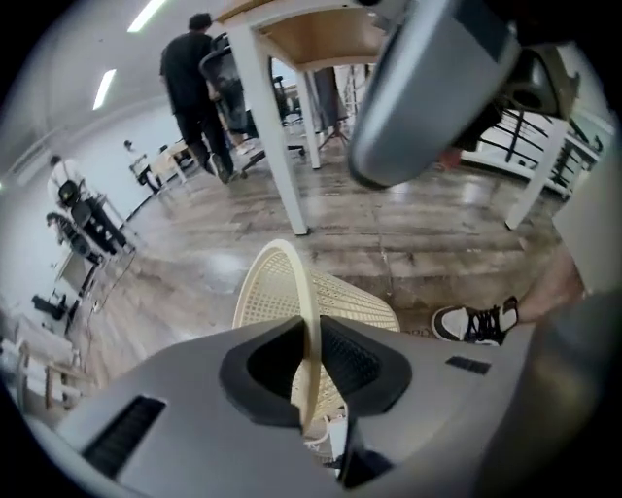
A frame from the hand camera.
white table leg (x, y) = (x=276, y=127)
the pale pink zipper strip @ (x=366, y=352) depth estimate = No pale pink zipper strip in view
